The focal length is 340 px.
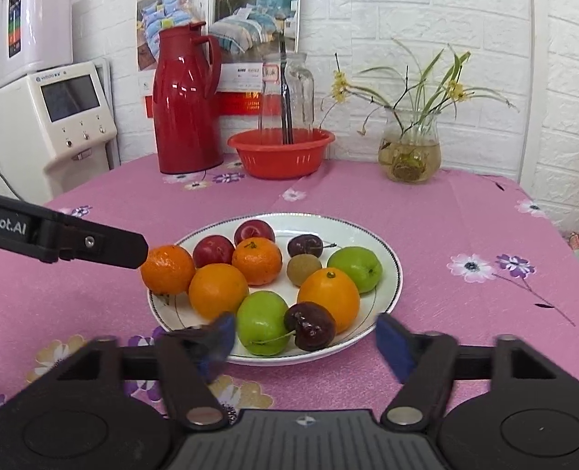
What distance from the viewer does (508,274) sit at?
0.286 meters

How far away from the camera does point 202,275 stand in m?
0.234

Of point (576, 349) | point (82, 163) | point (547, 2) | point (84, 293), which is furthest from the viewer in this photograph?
point (82, 163)

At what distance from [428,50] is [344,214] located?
36.2 centimetres

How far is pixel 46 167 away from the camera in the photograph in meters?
0.622

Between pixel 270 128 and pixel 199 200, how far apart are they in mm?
180

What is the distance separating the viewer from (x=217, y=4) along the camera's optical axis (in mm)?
563

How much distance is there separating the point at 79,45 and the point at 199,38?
0.486 m

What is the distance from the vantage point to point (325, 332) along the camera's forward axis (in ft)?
0.621

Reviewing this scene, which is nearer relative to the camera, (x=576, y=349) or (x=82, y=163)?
(x=576, y=349)

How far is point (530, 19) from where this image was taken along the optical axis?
1.336 feet

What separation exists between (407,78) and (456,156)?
173mm

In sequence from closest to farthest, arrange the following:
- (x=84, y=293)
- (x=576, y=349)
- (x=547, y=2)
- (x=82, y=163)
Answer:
(x=576, y=349), (x=84, y=293), (x=547, y=2), (x=82, y=163)

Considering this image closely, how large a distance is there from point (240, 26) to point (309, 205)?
40.5 centimetres

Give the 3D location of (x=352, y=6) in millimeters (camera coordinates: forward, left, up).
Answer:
(513, -109, 417)

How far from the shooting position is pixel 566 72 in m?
0.421

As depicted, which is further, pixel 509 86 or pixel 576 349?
pixel 509 86

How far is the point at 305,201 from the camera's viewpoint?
1.545 feet

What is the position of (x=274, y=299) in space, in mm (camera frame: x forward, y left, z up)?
(216, 10, -41)

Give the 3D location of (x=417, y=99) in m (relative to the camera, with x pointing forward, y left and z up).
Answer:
(0.545, -0.226, 0.241)

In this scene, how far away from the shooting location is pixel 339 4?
51.9 cm

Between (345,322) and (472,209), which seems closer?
(345,322)

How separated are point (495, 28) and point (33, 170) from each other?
1025 mm
